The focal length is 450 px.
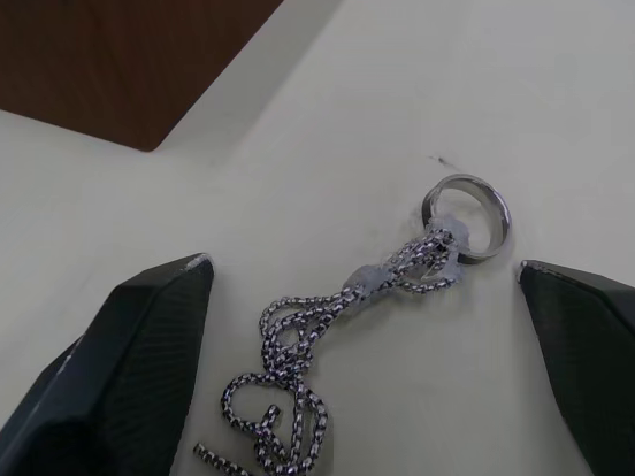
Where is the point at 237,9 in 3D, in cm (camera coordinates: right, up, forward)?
(-2.6, 7.4, 14.6)

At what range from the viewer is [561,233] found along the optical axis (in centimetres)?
10.6

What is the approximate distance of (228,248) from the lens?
106 millimetres

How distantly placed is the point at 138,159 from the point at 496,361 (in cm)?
10.1

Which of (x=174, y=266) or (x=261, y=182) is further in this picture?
(x=261, y=182)

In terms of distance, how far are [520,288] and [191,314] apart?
0.231 ft

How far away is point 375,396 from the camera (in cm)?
8.6

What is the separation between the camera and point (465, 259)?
99 mm

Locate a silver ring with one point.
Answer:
(465, 217)

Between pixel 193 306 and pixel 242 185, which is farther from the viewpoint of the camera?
pixel 242 185

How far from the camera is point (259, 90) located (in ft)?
0.46

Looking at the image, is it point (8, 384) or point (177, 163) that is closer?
point (8, 384)

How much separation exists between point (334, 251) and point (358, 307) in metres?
0.02

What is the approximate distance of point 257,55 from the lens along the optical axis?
150 millimetres

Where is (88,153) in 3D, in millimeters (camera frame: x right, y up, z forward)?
(-62, 23, 123)

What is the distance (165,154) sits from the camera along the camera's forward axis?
12.3cm

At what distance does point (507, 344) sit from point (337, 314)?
0.118ft

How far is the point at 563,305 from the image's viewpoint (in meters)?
0.08
